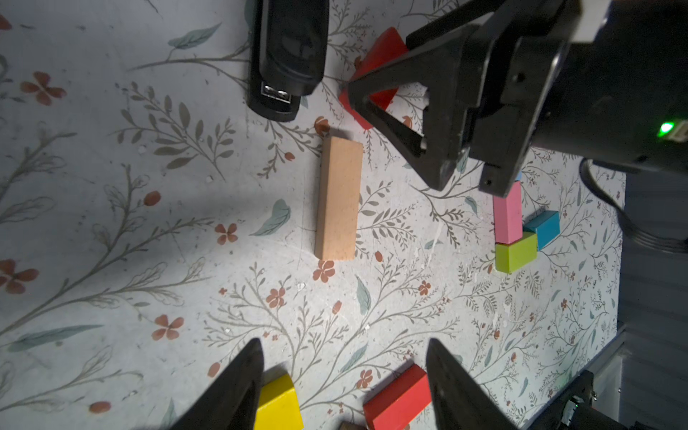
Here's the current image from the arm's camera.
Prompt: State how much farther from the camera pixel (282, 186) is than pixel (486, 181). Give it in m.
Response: 0.034 m

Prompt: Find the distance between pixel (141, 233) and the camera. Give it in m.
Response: 0.120 m

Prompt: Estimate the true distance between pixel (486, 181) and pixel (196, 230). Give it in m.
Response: 0.153 m

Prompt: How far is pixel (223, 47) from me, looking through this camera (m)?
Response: 0.132 m

